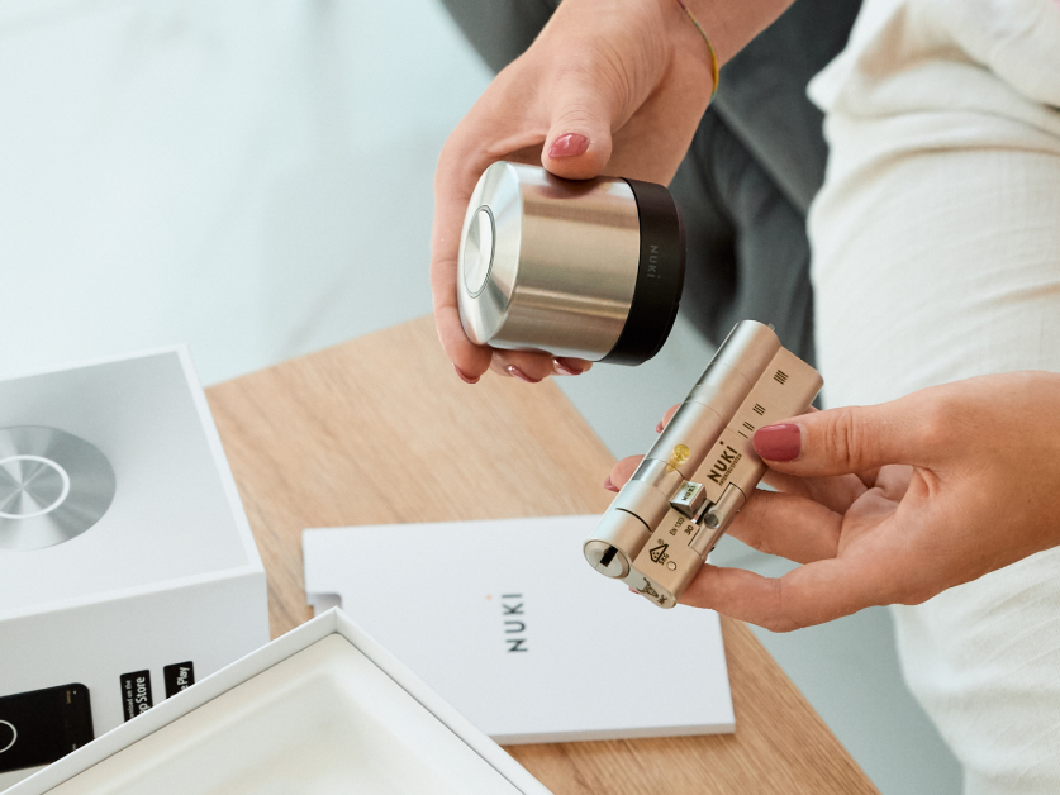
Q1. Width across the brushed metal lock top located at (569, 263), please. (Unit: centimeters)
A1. 5.4 centimeters

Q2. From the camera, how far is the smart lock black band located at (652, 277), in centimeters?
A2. 54.2 centimeters

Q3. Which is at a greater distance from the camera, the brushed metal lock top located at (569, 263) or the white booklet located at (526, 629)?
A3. The white booklet

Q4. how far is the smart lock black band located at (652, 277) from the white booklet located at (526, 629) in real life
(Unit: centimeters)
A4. 14.8 centimeters

